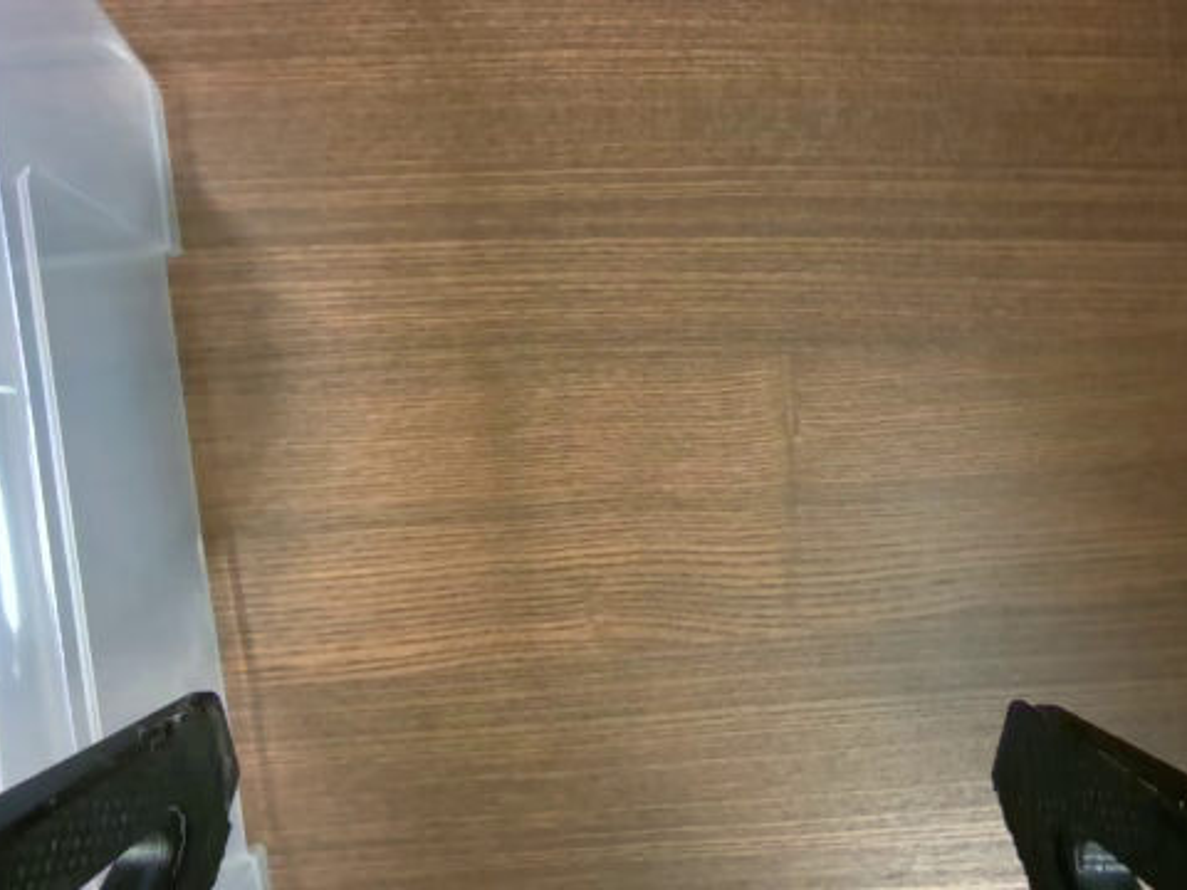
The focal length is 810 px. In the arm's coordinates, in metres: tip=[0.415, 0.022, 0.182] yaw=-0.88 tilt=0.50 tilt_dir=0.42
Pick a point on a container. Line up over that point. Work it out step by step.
Container: pixel (30, 97)
Where the gripper would land: (559, 566)
Error right in the picture ≈ -0.116 m
Error up in the picture ≈ 0.109 m
Picture right, in the arm's axes = (cos(yaw), sin(yaw)) = (cos(-0.88), sin(-0.88)) = (0.637, -0.771)
Picture up, in the arm's axes = (-sin(yaw), cos(yaw)) = (0.771, 0.637)
Move = error right × picture right + error up × picture up = -0.116 × (0.637, -0.771) + 0.109 × (0.771, 0.637) = (0.010, 0.159) m
New position = tip + move = (0.415, 0.022) + (0.010, 0.159) = (0.425, 0.181) m
Distance to move = √(0.010² + 0.159²) = 0.159 m
Lined up to begin with (within 0.02 m)? 0.159 ≥ 0.02, so no
